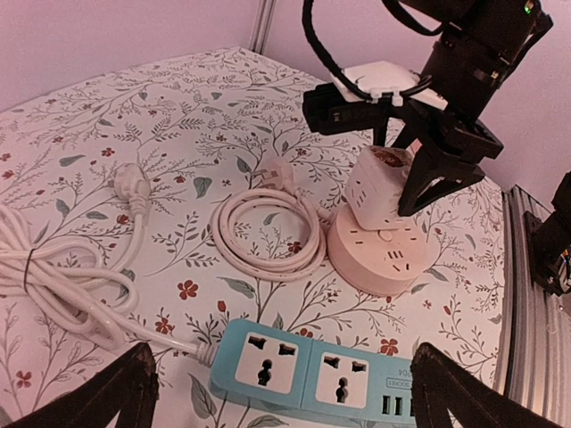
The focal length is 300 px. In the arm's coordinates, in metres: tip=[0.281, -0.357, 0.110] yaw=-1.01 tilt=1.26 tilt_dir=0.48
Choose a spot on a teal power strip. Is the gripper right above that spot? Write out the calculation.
Teal power strip: at (268, 369)
Spot straight below the gripper: (242, 411)
Error right in the picture ≈ 0.011 m
Error up in the picture ≈ 0.024 m
Picture right, in the arm's axes = (cos(yaw), sin(yaw)) = (cos(-1.01), sin(-1.01)) = (0.532, -0.847)
Picture up, in the arm's axes = (-sin(yaw), cos(yaw)) = (0.847, 0.532)
Move = error right * picture right + error up * picture up = 0.011 * (0.532, -0.847) + 0.024 * (0.847, 0.532) = (0.026, 0.003) m
New position = tip + move = (0.281, -0.357) + (0.026, 0.003) = (0.307, -0.354) m
Distance to move = sqrt(0.026^2 + 0.003^2) = 0.026 m
Lined up (within 0.02 m)? 0.026 >= 0.02, so no
